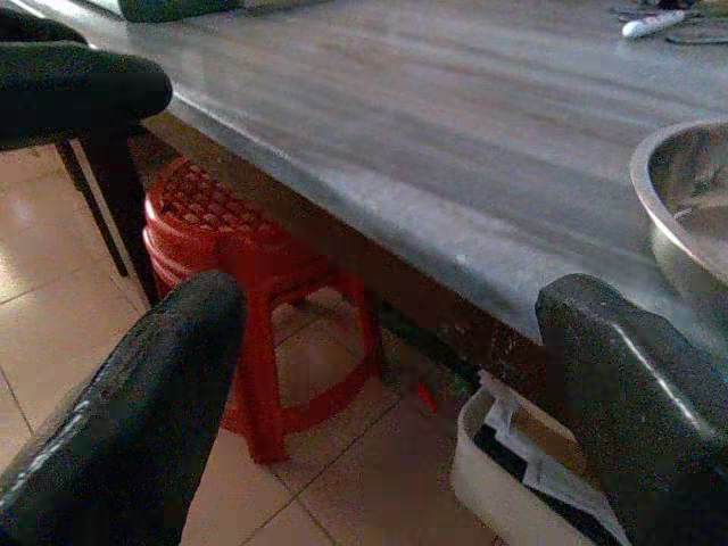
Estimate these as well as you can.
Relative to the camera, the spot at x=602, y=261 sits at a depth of 15.0 cm.
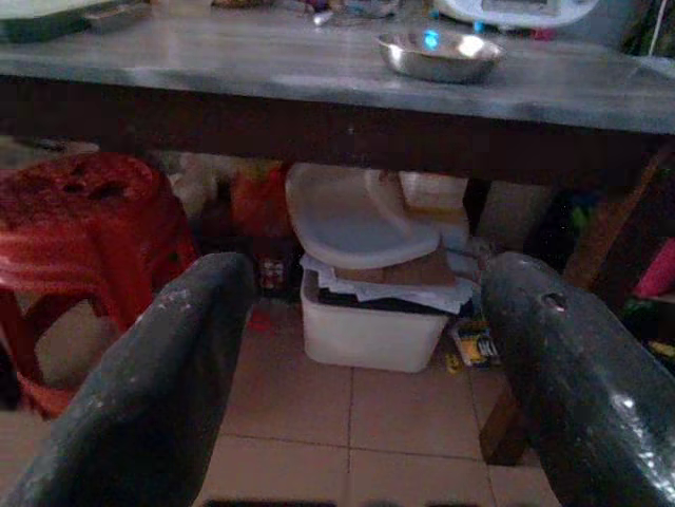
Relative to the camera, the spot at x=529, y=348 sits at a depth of 7.4 cm.
